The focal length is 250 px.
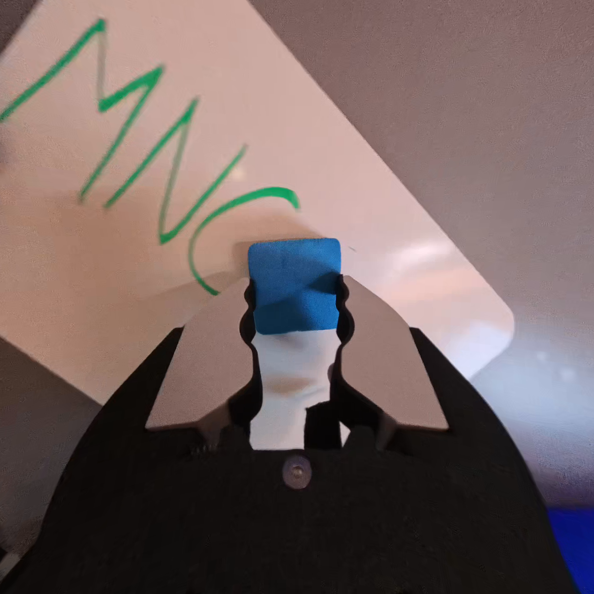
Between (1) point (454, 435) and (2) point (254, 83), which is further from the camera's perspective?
(2) point (254, 83)

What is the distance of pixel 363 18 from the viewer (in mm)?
130

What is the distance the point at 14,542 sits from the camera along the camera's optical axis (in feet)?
0.607

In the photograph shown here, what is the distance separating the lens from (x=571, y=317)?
0.169 m

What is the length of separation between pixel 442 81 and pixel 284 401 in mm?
213

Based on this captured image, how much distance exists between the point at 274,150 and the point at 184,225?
6.7cm

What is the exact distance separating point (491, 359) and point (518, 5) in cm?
20.2

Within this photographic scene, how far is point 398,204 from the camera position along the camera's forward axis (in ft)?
0.488

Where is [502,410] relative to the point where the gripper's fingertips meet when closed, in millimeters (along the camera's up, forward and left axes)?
(-91, 37, -150)

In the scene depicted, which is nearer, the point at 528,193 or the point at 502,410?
the point at 528,193

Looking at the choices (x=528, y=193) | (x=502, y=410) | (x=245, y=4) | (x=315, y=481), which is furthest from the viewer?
(x=502, y=410)

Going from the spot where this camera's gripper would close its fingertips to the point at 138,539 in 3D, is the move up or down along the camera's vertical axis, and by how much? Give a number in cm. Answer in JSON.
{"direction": "down", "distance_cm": 4.8}

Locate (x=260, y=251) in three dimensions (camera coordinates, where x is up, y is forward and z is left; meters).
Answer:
(0.024, 0.129, 0.019)

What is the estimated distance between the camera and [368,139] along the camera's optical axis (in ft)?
0.462

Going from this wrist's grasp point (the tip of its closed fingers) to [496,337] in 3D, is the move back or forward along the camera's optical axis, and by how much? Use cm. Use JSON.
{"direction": "forward", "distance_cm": 2.4}

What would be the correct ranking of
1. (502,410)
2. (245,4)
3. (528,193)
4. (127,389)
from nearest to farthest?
(127,389) < (245,4) < (528,193) < (502,410)

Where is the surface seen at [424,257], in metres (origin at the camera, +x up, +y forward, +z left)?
(0.025, 0.156, -0.080)

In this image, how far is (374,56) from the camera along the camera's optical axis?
0.133 meters

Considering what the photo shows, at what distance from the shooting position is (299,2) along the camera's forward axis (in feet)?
0.416

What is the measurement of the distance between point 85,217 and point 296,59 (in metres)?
0.145

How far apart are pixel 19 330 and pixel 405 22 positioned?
281 millimetres

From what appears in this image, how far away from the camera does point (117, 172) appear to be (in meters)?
0.138

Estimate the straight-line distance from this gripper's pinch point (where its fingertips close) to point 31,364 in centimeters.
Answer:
17.6

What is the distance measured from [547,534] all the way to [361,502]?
0.034 meters

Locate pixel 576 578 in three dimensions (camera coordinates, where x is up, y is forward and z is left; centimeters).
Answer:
(-17.9, 15.9, -17.8)

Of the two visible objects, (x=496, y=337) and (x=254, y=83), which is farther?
(x=496, y=337)

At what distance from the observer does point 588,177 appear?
0.150 metres
